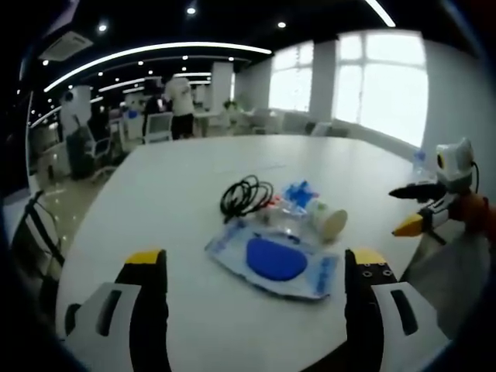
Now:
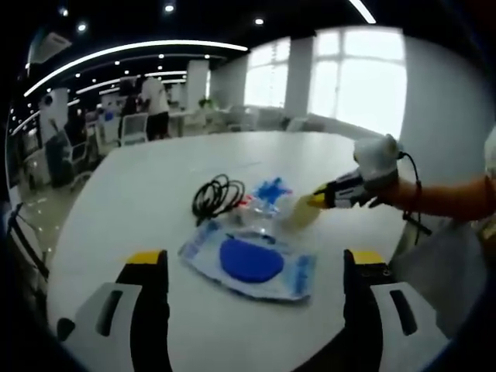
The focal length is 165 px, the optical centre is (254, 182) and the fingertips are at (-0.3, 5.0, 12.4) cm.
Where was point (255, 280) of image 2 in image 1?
[279, 277]
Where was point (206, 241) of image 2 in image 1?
[233, 238]
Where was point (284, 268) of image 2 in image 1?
[307, 268]
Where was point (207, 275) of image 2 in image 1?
[232, 270]
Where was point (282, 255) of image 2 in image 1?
[306, 255]
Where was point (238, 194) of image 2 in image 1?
[267, 195]
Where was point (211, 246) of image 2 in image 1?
[238, 243]
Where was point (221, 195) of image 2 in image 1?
[250, 195]
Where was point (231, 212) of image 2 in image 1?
[259, 212]
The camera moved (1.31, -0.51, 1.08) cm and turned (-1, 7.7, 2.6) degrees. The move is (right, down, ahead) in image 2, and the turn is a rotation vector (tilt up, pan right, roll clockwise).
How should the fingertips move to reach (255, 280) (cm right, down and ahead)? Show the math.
In image 1: (279, 277)
Lens distortion: too large to triangulate
Estimated depth ≈ 21.0 cm
Right of the camera ≈ 0.2 cm
Down from the camera ≈ 14.3 cm
From the fingertips = (right, down, depth) - fingertips = (0.2, 14.3, 21.0) - (-0.3, 5.0, 12.4) = (0.5, 9.3, 8.6) cm
Is that point where the fingertips would close? no
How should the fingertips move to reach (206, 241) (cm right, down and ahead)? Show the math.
In image 1: (233, 238)
Lens distortion: small
Corrected for the turn = (233, 238) rotated by (1, -7.7, -2.6) degrees = (213, 238)
Shift in x = 213 - 206 = 7 px, too small to triangulate
Estimated depth ≈ 26.6 cm
Right of the camera ≈ -8.3 cm
Down from the camera ≈ 10.3 cm
From the fingertips = (right, down, depth) - fingertips = (-8.3, 10.3, 26.6) - (-0.3, 5.0, 12.4) = (-8.0, 5.3, 14.2) cm
Is that point where the fingertips would close? no
